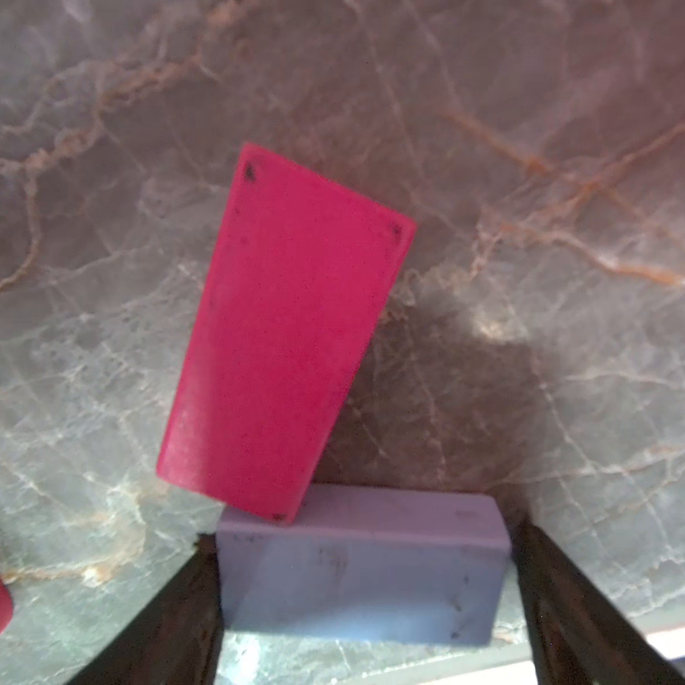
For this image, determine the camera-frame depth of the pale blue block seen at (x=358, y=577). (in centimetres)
Its depth is about 8.1 centimetres.
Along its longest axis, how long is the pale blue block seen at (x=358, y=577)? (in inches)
About 2.4 inches.
